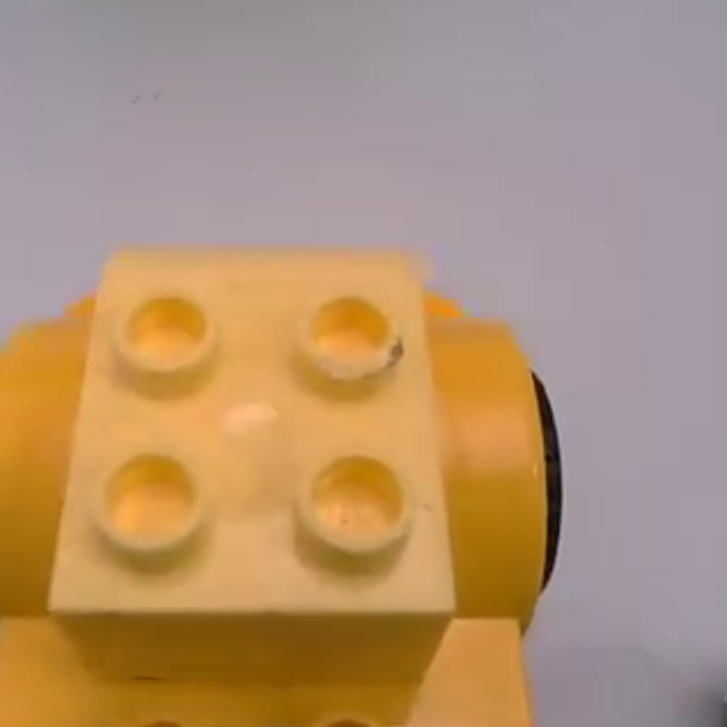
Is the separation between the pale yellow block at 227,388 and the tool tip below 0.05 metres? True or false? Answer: true
